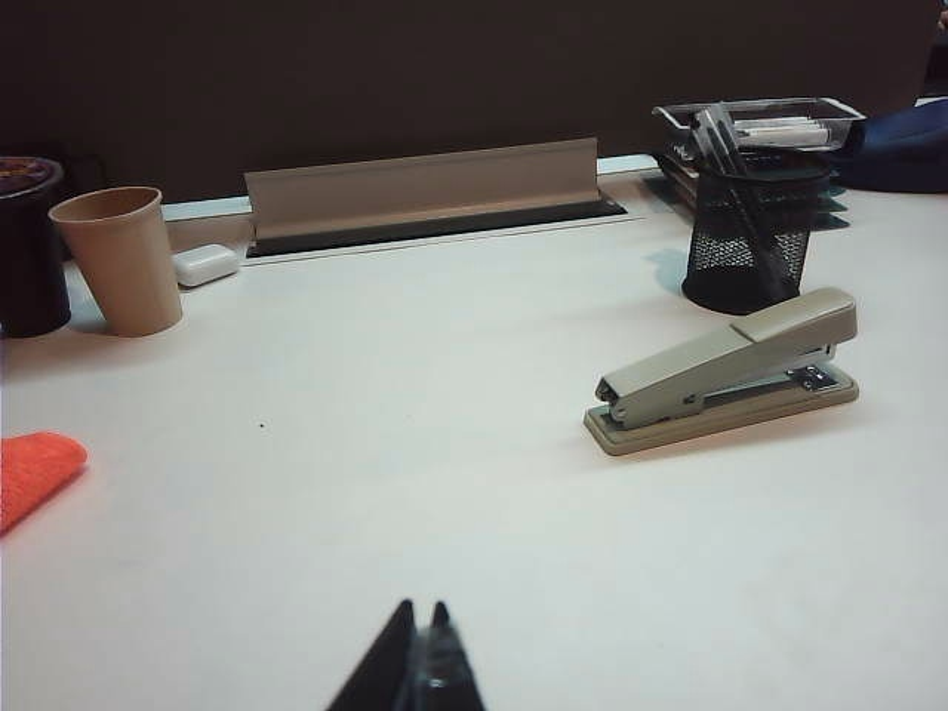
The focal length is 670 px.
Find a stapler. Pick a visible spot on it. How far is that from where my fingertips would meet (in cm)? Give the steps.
Where the fingertips would meet: pixel (420, 626), depth ~ 9.5 cm
Stapler: pixel (762, 369), depth ~ 35.8 cm
Forward = object depth - fingertip depth = 35.8 - 9.5 = 26.3 cm
Right of the fingertips ~ 15.6 cm
Down from the fingertips ~ -3.1 cm
Total distance = sqrt(forward**2 + right**2 + down**2) = sqrt(26.3**2 + 15.6**2 + (-3.1)**2) = 30.7 cm
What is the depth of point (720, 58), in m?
0.748
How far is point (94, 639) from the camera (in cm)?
27.8
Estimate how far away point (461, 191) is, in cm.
72.2
